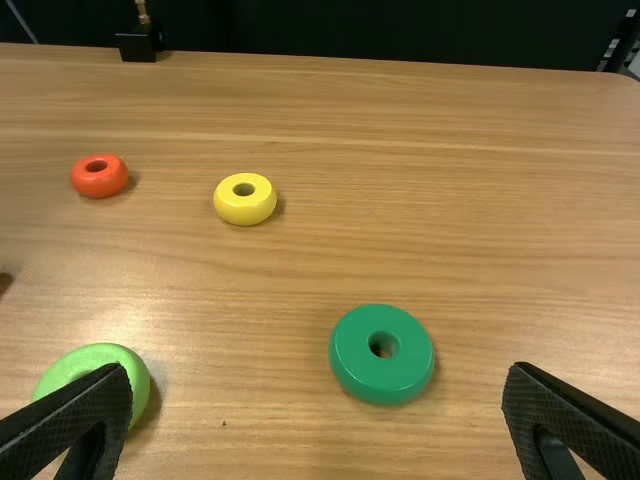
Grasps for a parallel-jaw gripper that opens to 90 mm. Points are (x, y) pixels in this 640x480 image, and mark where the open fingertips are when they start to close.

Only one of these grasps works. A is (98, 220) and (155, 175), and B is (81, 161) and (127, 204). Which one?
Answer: B

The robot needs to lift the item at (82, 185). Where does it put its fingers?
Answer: [[60, 195], [142, 171]]

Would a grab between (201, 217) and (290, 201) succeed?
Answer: Yes

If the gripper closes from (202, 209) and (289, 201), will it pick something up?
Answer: Yes

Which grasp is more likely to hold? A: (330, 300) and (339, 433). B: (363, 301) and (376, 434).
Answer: B

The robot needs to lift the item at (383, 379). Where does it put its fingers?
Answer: [[313, 336], [448, 386]]

